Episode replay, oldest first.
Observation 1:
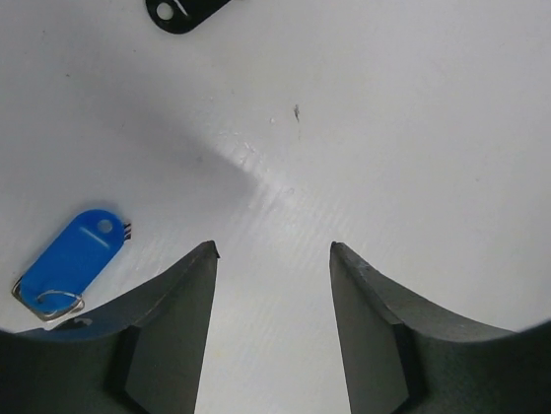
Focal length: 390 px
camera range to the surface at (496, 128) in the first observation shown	0.233 meters.
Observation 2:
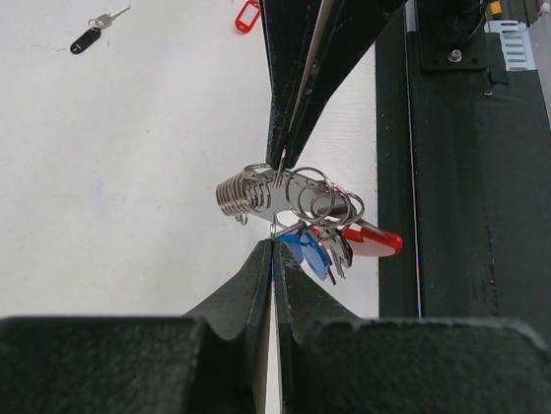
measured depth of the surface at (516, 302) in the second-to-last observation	0.293 meters.
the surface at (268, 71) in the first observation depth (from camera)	0.168 meters.
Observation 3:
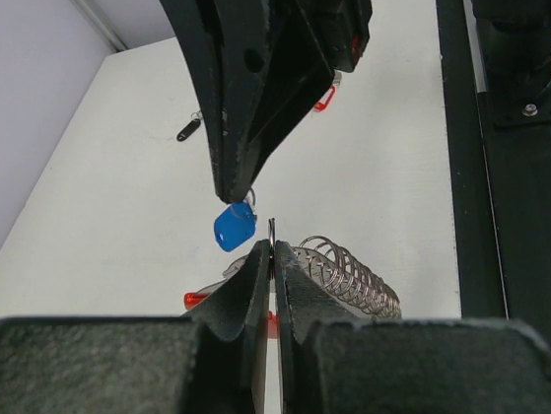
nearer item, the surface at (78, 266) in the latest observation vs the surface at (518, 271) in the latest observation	The surface at (518, 271) in the latest observation.
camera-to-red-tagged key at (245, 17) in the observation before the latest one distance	0.483 meters.
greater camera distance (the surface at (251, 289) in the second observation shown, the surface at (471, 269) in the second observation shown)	The surface at (471, 269) in the second observation shown.
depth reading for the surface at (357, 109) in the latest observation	0.514 meters.
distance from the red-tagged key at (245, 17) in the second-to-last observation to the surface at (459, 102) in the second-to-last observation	0.276 meters.
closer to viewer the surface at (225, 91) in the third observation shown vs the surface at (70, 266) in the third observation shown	The surface at (225, 91) in the third observation shown.
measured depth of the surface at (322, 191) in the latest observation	0.466 meters.
